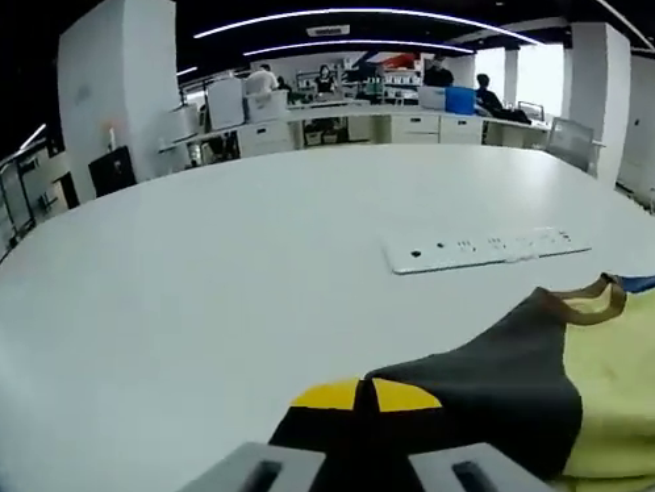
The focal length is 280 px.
Please compare the point at x=411, y=282 and the point at x=183, y=187 and say which is nearer to the camera.
Answer: the point at x=411, y=282
Is the point at x=328, y=207 more in the foreground than the point at x=518, y=50?
Answer: yes
Let me know the depth of the point at x=551, y=291. Answer in m.
Answer: about 0.20 m
What's the distance to the point at x=580, y=187 from the camera position in m?
Answer: about 0.45 m
Given 8 m, is the point at x=393, y=34 nearer the camera than that?
Answer: yes
